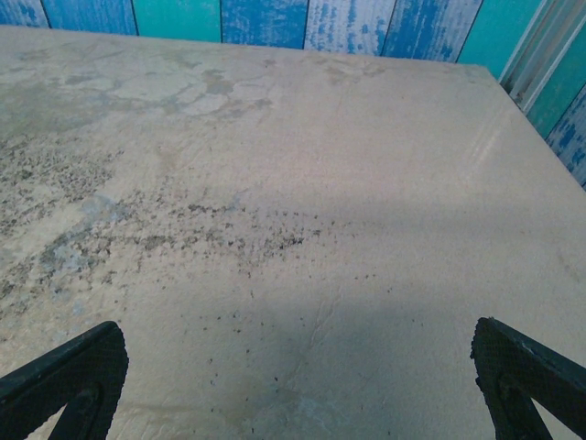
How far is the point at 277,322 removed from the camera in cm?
18.9

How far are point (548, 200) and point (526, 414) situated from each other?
253 millimetres

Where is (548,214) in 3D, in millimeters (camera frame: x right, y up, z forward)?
(191, 3, 266)

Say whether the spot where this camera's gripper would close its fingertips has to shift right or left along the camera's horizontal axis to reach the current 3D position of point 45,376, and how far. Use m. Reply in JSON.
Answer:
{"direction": "left", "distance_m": 0.048}

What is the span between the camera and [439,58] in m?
0.43

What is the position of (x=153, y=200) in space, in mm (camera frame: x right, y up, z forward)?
(-92, 12, 236)

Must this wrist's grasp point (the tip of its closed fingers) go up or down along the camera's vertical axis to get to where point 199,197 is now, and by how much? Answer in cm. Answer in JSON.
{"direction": "up", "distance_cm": 4.6}

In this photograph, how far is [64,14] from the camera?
1.277 ft

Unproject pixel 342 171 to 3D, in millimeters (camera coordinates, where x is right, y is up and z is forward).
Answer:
(38, 35, 274)

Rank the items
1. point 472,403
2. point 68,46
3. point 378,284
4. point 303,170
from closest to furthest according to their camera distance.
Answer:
1. point 472,403
2. point 378,284
3. point 303,170
4. point 68,46

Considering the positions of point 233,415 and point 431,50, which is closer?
point 233,415

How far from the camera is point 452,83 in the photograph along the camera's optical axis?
0.39 m

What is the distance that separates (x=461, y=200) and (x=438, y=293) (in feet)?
0.30

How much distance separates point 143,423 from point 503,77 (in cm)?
50.9

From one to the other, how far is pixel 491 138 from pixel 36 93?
40.3 centimetres

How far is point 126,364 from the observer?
0.321 feet

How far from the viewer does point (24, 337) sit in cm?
17.1

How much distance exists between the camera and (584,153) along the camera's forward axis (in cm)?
36.5

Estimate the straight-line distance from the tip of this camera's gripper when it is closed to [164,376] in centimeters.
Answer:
10.2

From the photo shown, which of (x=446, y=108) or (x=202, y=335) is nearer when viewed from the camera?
(x=202, y=335)

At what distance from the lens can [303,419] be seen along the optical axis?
0.16 m

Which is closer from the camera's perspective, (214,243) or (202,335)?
(202,335)

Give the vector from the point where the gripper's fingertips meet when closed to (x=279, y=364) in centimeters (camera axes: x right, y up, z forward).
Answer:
(-0.8, -3.9, 7.9)

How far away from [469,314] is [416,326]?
3.4 cm

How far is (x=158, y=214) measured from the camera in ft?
0.75

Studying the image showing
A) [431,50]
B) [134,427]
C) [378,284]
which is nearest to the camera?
[134,427]

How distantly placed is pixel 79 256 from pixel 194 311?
77 millimetres
